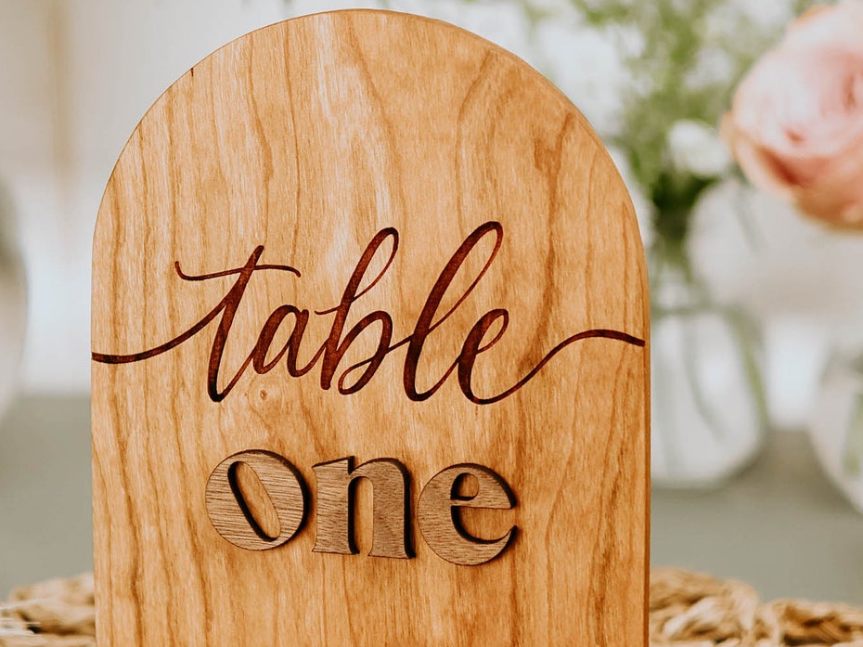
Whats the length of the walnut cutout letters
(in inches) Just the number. 2.8
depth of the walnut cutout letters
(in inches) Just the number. 20.3
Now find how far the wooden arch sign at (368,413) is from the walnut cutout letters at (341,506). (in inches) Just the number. 0.9
